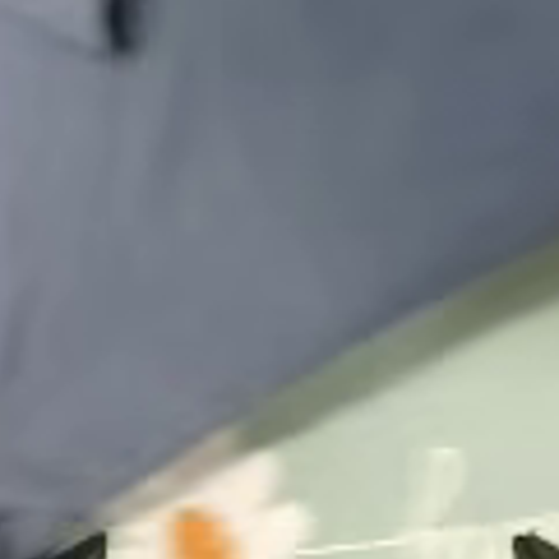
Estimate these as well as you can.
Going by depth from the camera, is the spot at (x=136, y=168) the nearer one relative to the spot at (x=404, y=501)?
No
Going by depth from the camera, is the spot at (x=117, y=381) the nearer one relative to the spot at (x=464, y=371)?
No
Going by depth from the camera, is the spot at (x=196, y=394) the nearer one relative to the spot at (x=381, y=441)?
No
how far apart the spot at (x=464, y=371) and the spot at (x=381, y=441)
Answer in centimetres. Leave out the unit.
3.7
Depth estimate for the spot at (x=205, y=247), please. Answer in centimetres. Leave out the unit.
30.7
